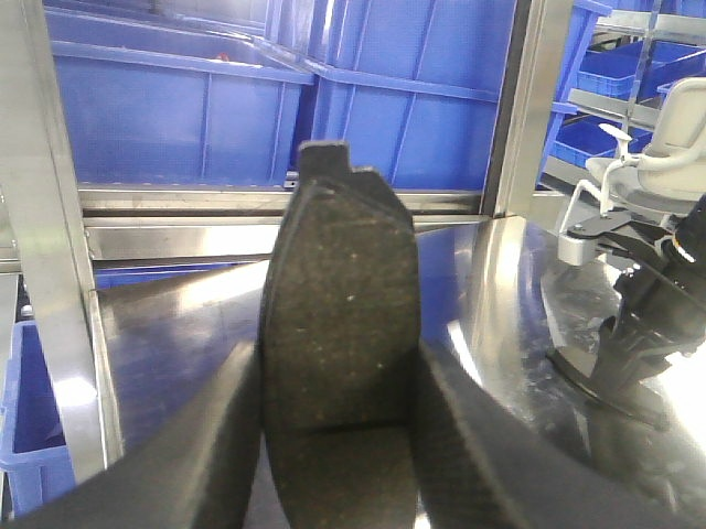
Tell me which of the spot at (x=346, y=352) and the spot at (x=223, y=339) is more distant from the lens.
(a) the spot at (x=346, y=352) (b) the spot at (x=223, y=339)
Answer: b
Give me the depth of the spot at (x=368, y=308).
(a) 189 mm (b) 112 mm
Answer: b
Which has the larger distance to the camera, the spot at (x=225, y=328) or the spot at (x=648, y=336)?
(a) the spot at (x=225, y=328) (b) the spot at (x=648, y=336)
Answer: a
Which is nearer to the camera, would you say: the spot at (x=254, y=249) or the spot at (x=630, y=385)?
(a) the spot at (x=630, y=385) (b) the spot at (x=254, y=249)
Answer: a
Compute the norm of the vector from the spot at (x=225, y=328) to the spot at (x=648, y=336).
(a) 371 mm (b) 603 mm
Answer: a
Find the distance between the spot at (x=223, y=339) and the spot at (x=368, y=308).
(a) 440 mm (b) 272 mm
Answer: a
